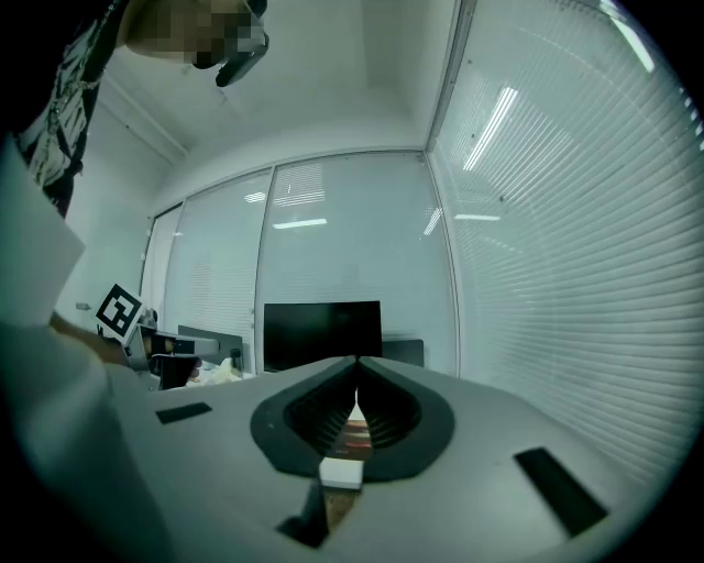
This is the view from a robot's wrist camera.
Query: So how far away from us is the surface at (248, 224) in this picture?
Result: 113.3 centimetres
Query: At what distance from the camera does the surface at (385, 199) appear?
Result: 104.3 centimetres
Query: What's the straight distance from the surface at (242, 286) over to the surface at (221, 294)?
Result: 22.6 centimetres
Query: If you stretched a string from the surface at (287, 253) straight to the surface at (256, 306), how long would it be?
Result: 41.0 centimetres
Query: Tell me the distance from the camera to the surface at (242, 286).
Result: 104.3 centimetres
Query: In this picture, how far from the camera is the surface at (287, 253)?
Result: 104.9 centimetres
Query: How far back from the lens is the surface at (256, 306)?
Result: 100.6 centimetres
